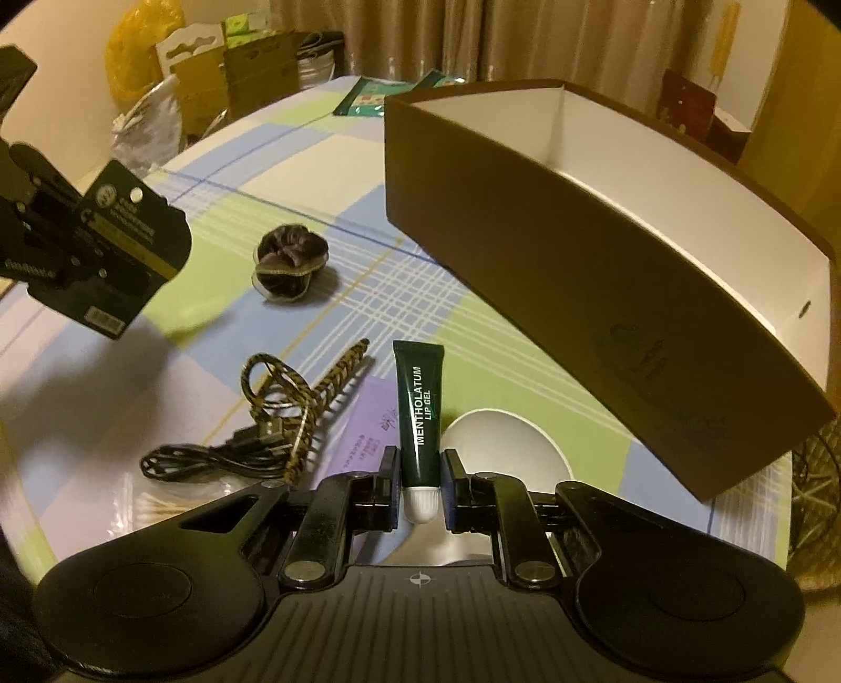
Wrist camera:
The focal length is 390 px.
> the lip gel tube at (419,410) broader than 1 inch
No
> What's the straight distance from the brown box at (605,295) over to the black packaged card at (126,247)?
The distance is about 11.0 inches.
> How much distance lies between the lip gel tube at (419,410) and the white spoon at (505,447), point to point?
Just about 2.2 inches.
